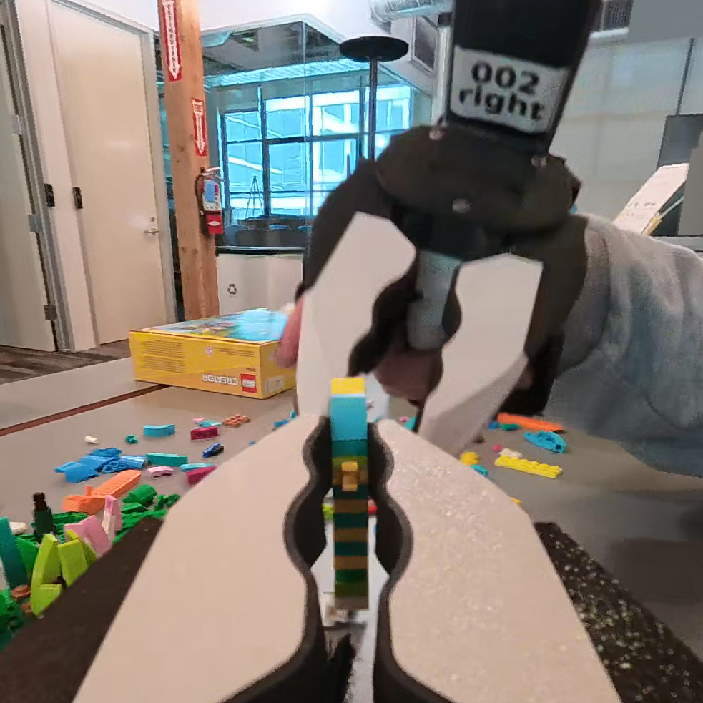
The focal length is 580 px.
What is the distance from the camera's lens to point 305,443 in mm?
112

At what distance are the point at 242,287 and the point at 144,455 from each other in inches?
182.44

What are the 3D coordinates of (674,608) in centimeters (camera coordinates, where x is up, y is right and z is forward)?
(-12.7, 15.8, 26.4)

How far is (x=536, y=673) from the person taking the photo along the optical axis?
64mm

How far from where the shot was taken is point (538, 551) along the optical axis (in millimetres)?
85

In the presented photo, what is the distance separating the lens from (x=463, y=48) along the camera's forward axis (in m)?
0.22

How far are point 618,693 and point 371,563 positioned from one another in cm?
22.0

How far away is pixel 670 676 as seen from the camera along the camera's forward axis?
0.210 ft

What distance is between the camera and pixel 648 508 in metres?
0.38

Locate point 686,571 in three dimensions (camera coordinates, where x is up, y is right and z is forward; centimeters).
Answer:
(-12.1, 18.2, 29.8)

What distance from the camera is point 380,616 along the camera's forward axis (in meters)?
0.07

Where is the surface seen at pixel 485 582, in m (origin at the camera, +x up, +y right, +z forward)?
(-0.034, 0.019, 0.078)

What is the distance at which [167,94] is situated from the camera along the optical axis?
12.533ft

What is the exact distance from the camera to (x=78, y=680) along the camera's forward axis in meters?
0.06
